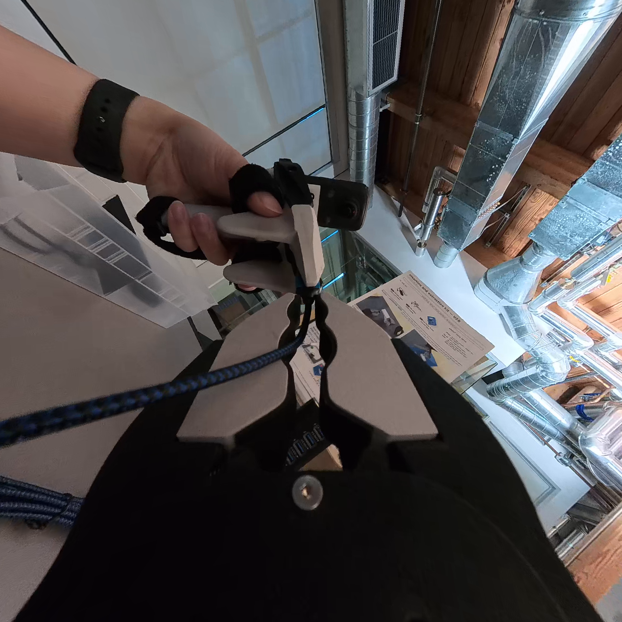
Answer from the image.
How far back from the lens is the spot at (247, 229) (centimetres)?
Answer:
roughly 15.2 cm
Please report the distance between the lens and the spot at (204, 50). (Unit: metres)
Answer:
roughly 2.166 m
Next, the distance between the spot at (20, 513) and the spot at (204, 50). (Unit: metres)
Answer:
roughly 3.124 m
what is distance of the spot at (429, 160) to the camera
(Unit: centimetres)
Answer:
roughly 316.1 cm
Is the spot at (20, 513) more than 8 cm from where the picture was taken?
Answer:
yes
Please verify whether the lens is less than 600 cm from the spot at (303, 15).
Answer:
yes
